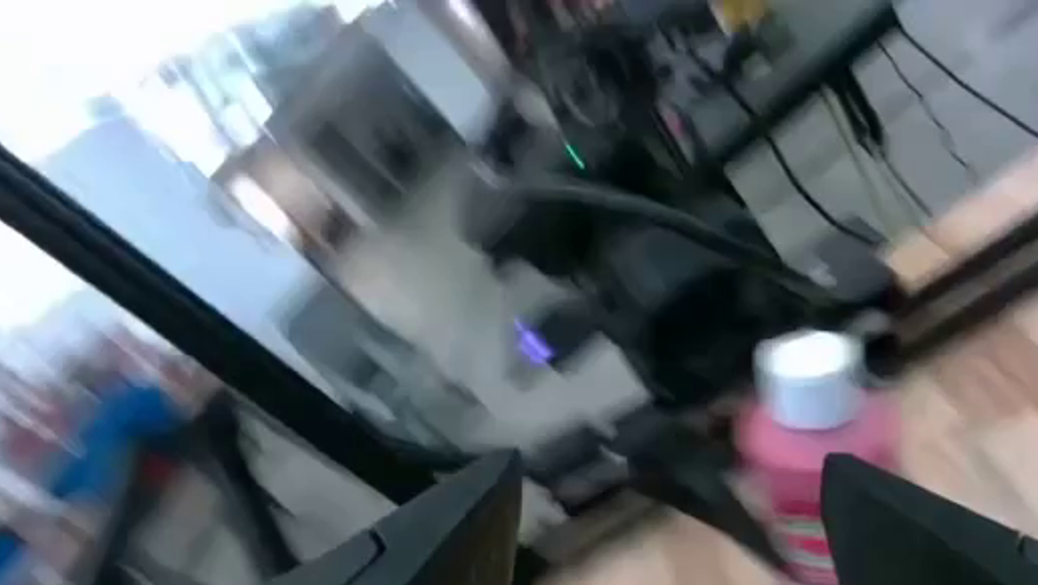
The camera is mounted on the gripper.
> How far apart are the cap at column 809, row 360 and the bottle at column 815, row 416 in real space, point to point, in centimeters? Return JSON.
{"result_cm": 1.8}
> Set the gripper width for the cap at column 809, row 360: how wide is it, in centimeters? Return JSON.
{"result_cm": 3.2}
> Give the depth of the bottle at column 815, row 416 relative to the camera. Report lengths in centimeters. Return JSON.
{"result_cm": 20.8}
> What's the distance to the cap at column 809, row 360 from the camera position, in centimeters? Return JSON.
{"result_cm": 20.8}
